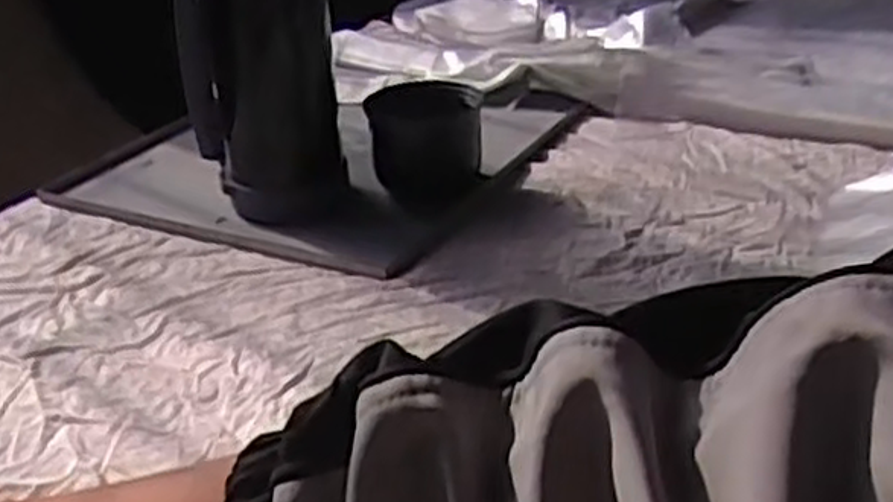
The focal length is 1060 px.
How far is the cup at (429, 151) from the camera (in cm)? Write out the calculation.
Opposite edges: (422, 80), (422, 208)
True size: about 10.0 cm
Size in the image = 208 - 80 = 128 px
Depth = focal length * true size / size in the image = 1060 * 10.0 / 128 = 82.8 cm
